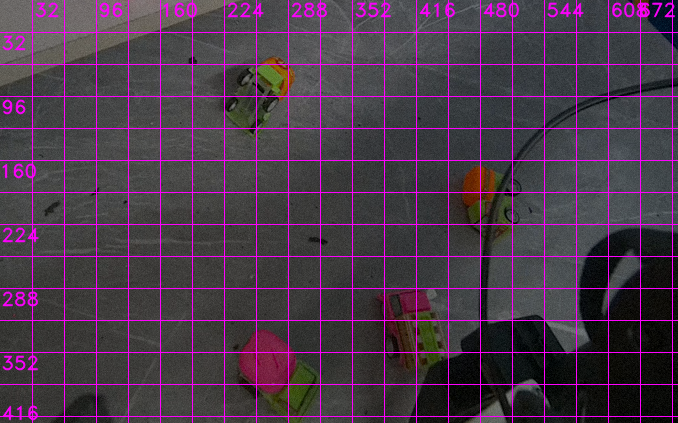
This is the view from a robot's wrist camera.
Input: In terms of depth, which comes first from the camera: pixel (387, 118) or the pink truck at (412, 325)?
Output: the pink truck at (412, 325)
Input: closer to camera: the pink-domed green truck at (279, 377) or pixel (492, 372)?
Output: pixel (492, 372)
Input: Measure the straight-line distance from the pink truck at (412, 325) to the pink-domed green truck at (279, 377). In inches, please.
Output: approx. 3.5 inches
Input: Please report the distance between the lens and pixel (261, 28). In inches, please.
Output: approx. 15.2 inches
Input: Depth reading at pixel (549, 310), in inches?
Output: approx. 15.2 inches
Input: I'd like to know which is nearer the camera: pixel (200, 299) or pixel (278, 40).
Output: pixel (200, 299)
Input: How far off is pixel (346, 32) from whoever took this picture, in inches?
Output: approx. 16.4 inches
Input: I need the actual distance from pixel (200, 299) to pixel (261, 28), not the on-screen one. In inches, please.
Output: approx. 8.5 inches
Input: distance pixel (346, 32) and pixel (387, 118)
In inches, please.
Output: approx. 3.4 inches
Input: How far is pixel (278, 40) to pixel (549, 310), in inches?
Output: approx. 11.5 inches
